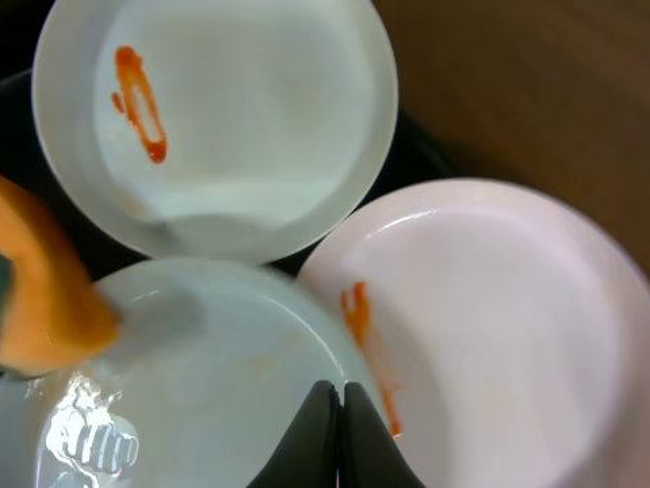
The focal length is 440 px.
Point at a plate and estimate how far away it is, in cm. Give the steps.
Position in the image: (522, 354)
Edges: (396, 416), (638, 271)
Apparent size = √((638 − 396)² + (416 − 271)²) = 282 px
Real size ≈ 14.6 cm
Depth = focal length × real size / apparent size = 440 × 14.6 / 282 = 22.8 cm
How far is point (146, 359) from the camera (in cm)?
21.3
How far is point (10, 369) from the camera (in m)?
0.18
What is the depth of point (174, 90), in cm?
25.4
